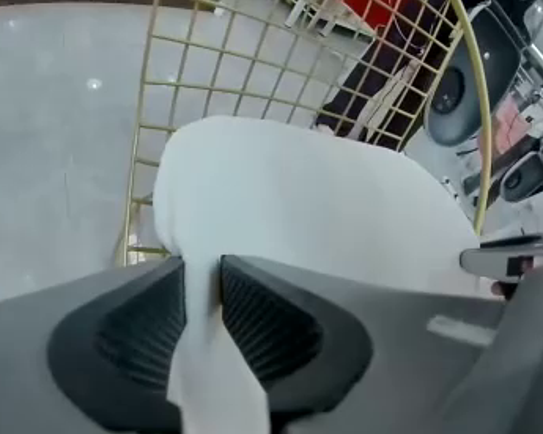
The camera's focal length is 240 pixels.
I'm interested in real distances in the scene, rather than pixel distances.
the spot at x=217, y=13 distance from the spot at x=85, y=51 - 39in.
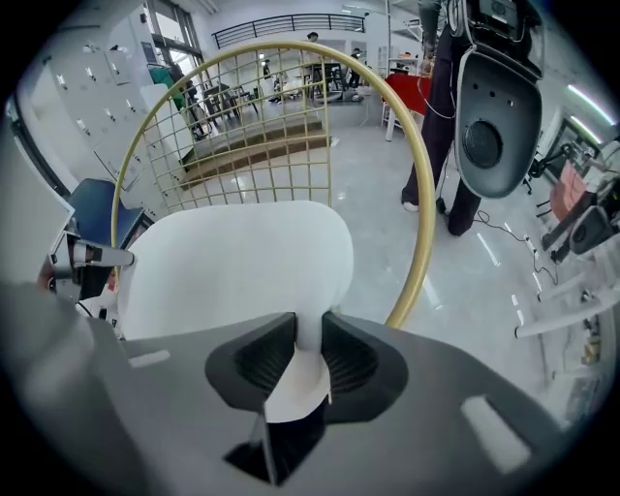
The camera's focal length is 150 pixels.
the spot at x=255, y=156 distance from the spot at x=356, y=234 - 51in.
